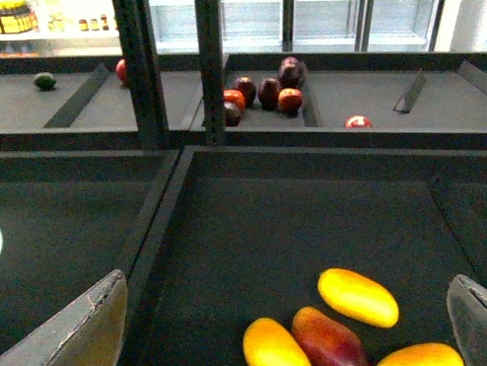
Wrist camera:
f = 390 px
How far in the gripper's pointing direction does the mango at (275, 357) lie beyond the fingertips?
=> The mango at (275, 357) is 246mm ahead.
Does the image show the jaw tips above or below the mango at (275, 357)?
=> In the image, the jaw tips are above the mango at (275, 357).
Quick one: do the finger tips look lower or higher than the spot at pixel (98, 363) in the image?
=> The finger tips are higher in the image.
